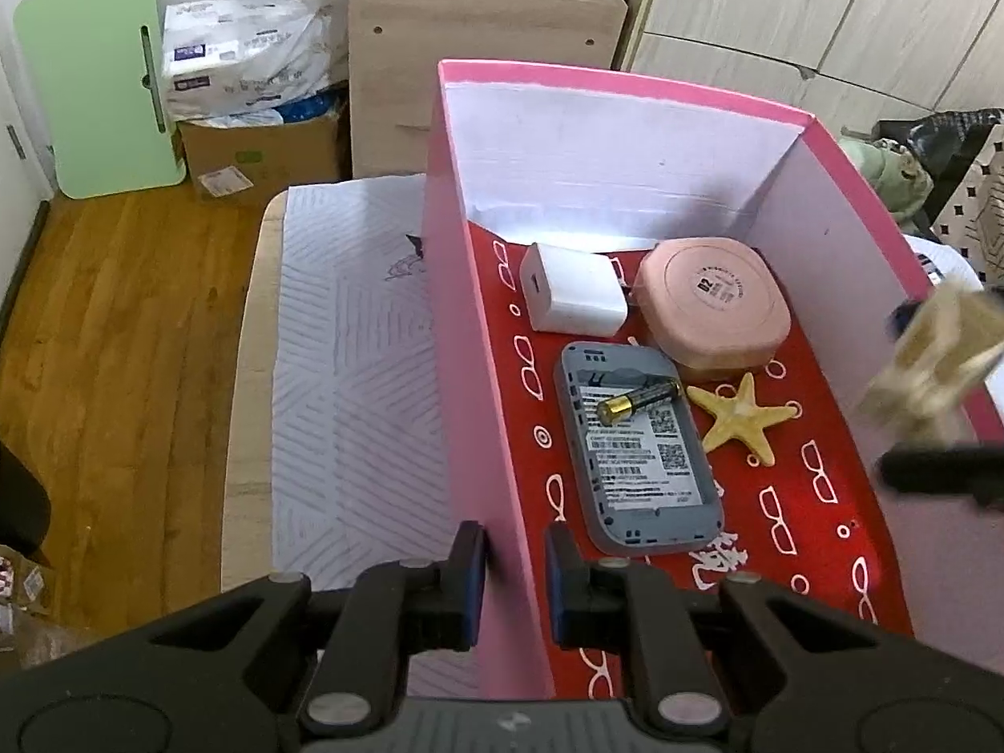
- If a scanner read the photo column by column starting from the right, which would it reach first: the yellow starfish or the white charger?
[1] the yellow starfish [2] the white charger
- 1
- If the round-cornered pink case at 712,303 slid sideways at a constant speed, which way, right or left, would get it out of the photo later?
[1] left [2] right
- 1
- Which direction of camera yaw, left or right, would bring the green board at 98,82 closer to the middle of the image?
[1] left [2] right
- 1
